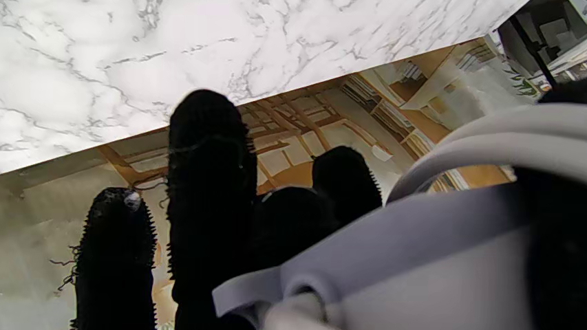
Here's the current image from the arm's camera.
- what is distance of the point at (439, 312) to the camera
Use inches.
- 2.5 in.
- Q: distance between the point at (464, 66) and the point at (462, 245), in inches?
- 52.0 in.
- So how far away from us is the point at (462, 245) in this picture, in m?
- 0.065 m.
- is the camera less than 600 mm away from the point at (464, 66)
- No.
